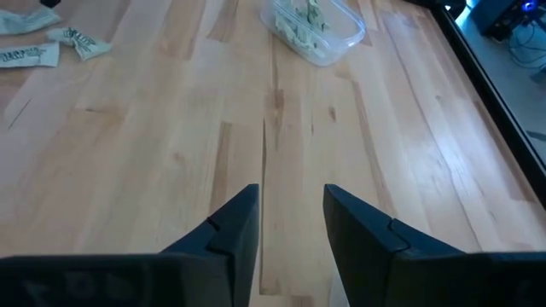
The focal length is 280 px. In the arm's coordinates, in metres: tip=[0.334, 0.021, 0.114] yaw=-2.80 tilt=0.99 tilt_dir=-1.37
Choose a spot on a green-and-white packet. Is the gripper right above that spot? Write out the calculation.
Green-and-white packet: pixel (90, 47)
Spot straight below the gripper: (248, 270)
Gap right in the picture ~ -0.177 m
Gap up in the picture ~ 0.199 m
Picture right, in the arm's axes = (cos(yaw), sin(yaw)) = (cos(-2.80), sin(-2.80)) = (-0.942, -0.335)
Picture up, in the arm's axes = (-sin(yaw), cos(yaw)) = (0.335, -0.942)
Move = gap right * picture right + gap up * picture up = -0.177 * (-0.942, -0.335) + 0.199 * (0.335, -0.942) = (0.233, -0.128) m
New position = tip + move = (0.334, 0.021) + (0.233, -0.128) = (0.567, -0.107) m
Length of the move = sqrt(0.233**2 + (-0.128)**2) = 0.266 m
Lined up (within 0.02 m)? 0.266 >= 0.02, so no
